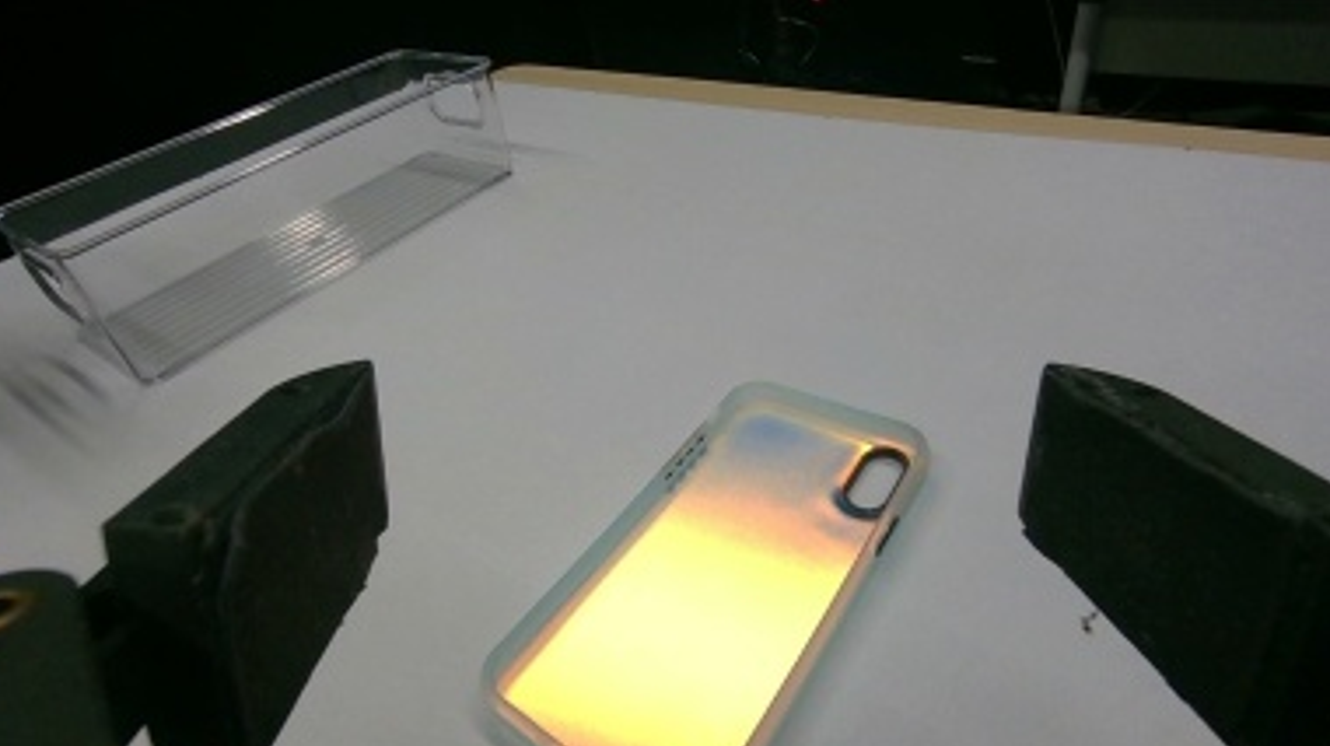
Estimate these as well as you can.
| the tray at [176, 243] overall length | 25.8 cm |
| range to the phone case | 20.6 cm |
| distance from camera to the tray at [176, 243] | 37.0 cm |
